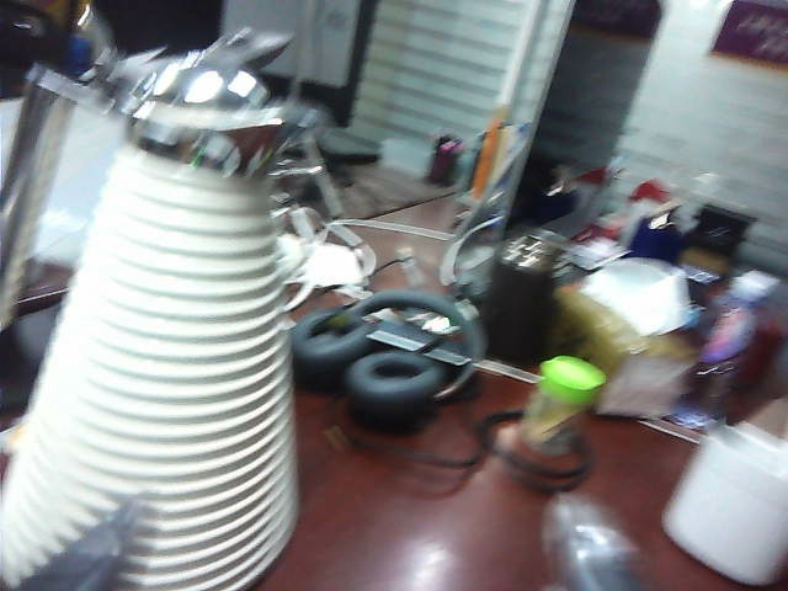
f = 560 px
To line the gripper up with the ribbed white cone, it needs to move 108 millimetres to the left.
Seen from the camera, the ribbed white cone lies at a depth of 269 millimetres.
